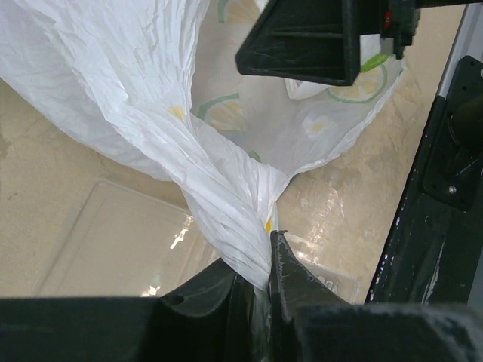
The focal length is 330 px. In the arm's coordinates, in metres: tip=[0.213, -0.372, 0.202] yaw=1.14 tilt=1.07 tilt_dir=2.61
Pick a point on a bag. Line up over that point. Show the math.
Bag: at (146, 94)
Spot straight below the gripper: (237, 246)
Offset right in the image ≈ -0.057 m
Offset up in the image ≈ 0.064 m
Image right, in the arm's axes = (cos(yaw), sin(yaw)) = (cos(1.14), sin(1.14)) = (0.418, 0.909)
Image up, in the arm's axes = (-sin(yaw), cos(yaw)) = (-0.909, 0.418)
Move = offset right * image right + offset up * image up = -0.057 * (0.418, 0.909) + 0.064 * (-0.909, 0.418) = (-0.082, -0.025) m
Target = tip + move = (0.213, -0.372) + (-0.082, -0.025) = (0.131, -0.397) m
Distance to move = sqrt((-0.082)^2 + (-0.025)^2) = 0.086 m
Lined up already (within 0.02 m)? 0.086 >= 0.02, so no
